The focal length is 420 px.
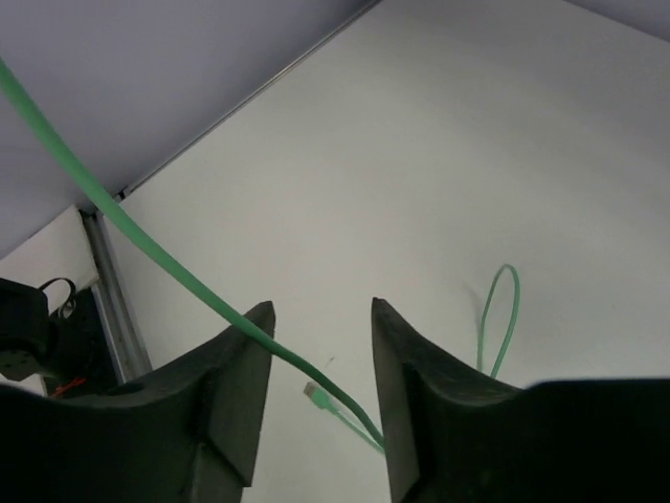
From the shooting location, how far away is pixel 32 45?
1.711 feet

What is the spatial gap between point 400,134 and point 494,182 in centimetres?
13.7

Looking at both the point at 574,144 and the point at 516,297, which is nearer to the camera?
the point at 516,297

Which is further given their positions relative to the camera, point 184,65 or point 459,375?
point 184,65

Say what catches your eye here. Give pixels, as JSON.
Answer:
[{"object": "cable", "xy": [126, 226]}]

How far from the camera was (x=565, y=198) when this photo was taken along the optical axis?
0.407 metres

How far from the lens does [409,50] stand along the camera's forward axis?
57.9 cm

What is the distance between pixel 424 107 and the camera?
52.3 cm

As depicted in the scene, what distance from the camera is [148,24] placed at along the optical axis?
566 millimetres

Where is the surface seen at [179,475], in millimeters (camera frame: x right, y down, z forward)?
(-24, 34, 63)

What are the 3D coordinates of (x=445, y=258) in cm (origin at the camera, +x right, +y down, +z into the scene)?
(11.1, 0.4, 42.3)

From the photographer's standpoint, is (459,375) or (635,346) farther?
(635,346)

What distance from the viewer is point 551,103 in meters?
0.462

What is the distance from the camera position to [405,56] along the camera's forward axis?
578 millimetres

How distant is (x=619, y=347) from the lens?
33.6 cm

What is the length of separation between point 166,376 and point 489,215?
400 mm

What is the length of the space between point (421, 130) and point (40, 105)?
1.711 feet

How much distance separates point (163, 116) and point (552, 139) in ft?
1.854
